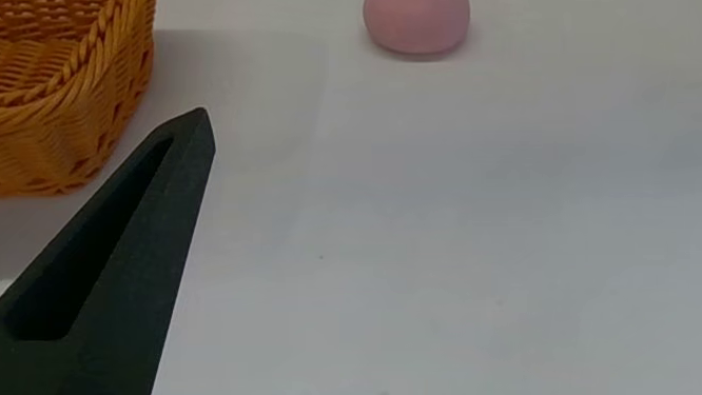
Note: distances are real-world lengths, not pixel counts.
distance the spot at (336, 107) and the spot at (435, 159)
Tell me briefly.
Best guess: 71 mm.
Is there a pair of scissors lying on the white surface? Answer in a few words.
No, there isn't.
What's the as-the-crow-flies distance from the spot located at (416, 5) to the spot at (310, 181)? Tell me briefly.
About 122 mm apart.
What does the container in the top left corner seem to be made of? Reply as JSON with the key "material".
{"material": "wicker"}
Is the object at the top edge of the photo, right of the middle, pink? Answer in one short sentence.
Yes, the object there is pink.
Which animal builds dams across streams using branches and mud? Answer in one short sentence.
Beavers build dams from branches and mud.
